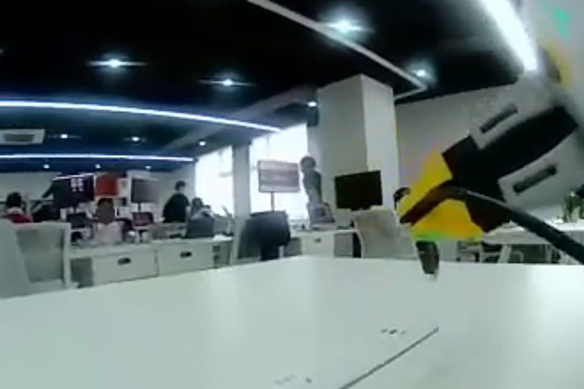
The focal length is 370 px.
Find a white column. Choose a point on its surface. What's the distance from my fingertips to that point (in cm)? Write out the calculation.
Where the fingertips would meet: pixel (316, 378), depth ≈ 12.4 cm
White column: pixel (354, 106), depth ≈ 425.2 cm
Forward = object depth - fingertip depth = 425.2 - 12.4 = 412.8 cm
Right of the fingertips ≈ 36.9 cm
Down from the fingertips ≈ -156.5 cm
Total distance = √(forward² + right² + down²) = √(412.8² + 36.9² + (-156.5)²) = 443.0 cm
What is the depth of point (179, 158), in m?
6.081
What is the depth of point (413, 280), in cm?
61.1
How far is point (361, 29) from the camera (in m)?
3.511
